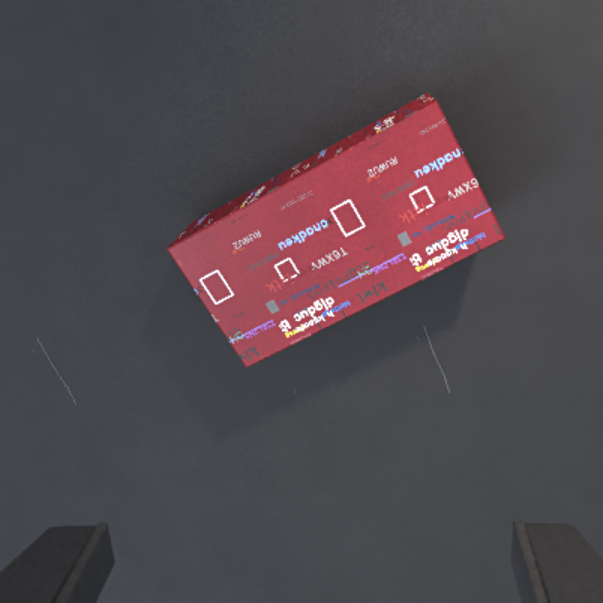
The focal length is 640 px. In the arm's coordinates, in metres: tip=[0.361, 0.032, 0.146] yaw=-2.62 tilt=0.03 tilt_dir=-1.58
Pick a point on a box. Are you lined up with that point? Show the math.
Box: at (338, 233)
Going straight down, the gripper lands at: (344, 213)
Error right in the image ≈ -0.002 m
Error up in the image ≈ -0.008 m
Image right, in the arm's axes = (cos(yaw), sin(yaw)) = (cos(-2.62), sin(-2.62)) = (-0.867, -0.498)
Image up, in the arm's axes = (-sin(yaw), cos(yaw)) = (0.498, -0.867)
Move = error right * image right + error up * image up = -0.002 * (-0.867, -0.498) + (-0.008) * (0.498, -0.867) = (-0.002, 0.008) m
Target = tip + move = (0.361, 0.032) + (-0.002, 0.008) = (0.359, 0.040) m
Distance to move = sqrt((-0.002)^2 + 0.008^2) = 0.008 m
Lined up (within 0.02 m)? 0.008 < 0.02, so yes
